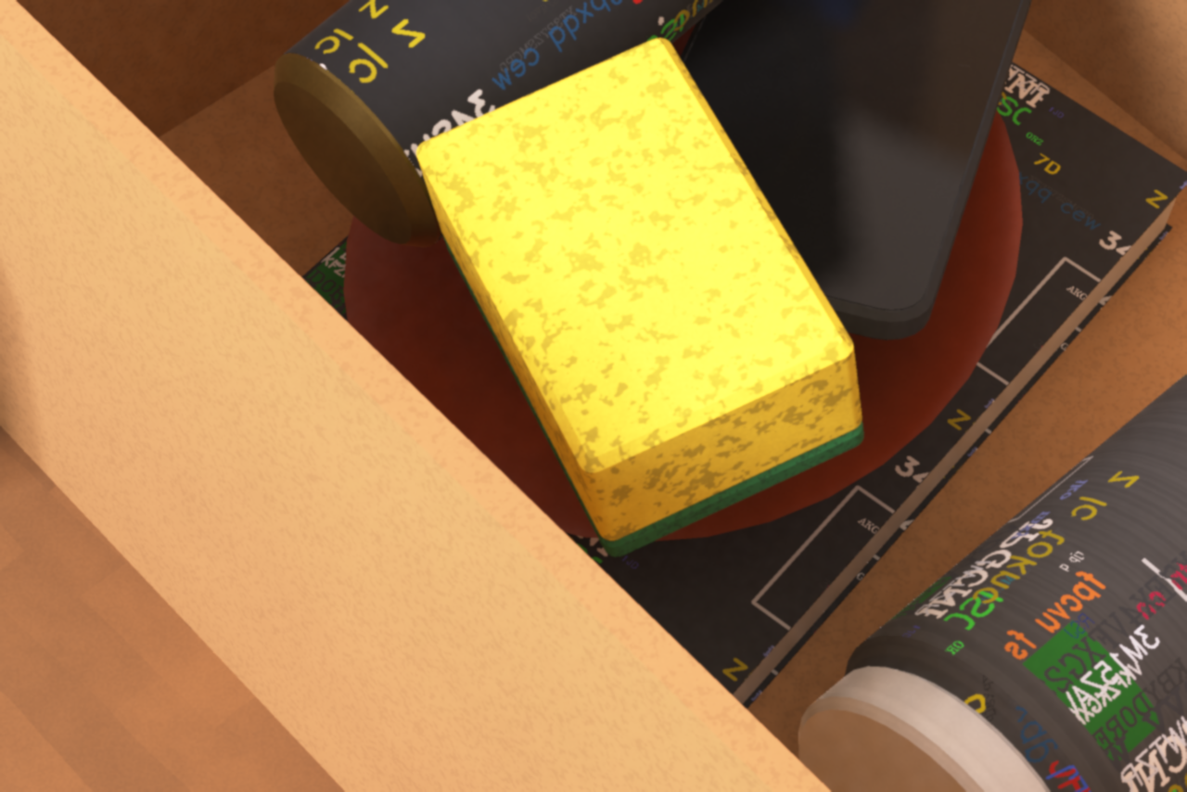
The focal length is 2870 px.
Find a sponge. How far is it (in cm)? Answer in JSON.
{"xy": [644, 296], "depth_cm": 56.3}
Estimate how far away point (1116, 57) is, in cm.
77.7
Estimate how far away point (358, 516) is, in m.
0.554
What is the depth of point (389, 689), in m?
0.596
